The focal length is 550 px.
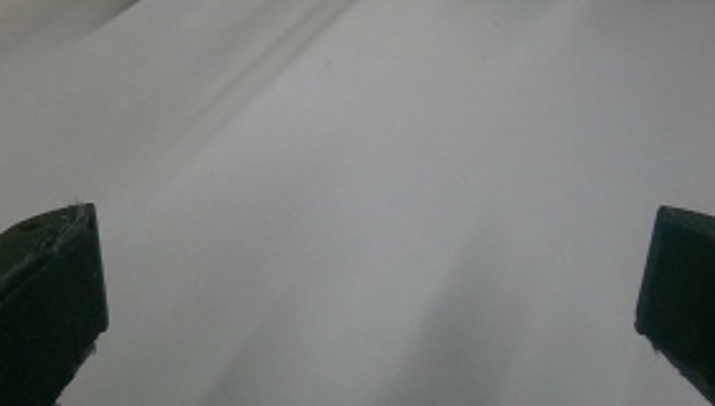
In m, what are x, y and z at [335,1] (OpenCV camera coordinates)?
(-0.009, -0.080, 0.214)

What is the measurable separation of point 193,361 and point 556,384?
89mm

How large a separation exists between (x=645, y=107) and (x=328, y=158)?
0.392 ft

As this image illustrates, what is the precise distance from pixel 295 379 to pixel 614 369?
0.081 metres

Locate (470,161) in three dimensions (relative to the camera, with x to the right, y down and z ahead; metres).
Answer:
(0.036, -0.013, 0.178)

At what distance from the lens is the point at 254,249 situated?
14.9 cm

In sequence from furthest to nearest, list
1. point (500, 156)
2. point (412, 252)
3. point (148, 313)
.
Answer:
point (500, 156), point (412, 252), point (148, 313)

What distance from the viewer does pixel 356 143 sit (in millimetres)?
175

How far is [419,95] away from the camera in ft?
0.628

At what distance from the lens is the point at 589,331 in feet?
0.493

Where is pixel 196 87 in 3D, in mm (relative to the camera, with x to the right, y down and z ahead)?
(-54, -38, 179)

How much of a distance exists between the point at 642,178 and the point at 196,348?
5.83 inches

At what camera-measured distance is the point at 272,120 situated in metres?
0.175

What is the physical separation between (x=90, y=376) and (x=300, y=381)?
0.049 m

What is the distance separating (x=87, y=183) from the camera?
0.499ft

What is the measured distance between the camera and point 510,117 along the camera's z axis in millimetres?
191

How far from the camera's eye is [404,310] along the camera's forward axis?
0.476 ft

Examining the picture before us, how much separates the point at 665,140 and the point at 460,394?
0.122 m

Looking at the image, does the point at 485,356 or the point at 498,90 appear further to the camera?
the point at 498,90

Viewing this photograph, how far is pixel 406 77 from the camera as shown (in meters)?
0.196

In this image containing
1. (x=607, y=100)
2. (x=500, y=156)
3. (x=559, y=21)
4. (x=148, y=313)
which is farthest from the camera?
(x=559, y=21)

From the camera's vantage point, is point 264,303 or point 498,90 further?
point 498,90

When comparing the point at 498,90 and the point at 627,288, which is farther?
the point at 498,90
